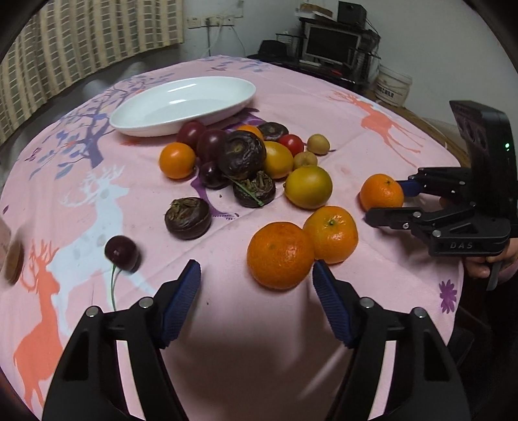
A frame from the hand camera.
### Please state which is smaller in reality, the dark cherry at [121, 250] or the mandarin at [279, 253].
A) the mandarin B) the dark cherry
B

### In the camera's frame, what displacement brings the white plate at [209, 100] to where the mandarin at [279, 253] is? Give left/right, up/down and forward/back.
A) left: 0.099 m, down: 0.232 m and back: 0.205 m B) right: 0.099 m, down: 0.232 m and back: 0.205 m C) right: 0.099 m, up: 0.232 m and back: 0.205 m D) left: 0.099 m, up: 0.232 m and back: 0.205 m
B

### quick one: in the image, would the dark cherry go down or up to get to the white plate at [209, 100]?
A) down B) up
B

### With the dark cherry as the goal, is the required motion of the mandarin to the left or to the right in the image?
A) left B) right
A

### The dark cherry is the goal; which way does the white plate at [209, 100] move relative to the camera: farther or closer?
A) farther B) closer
B

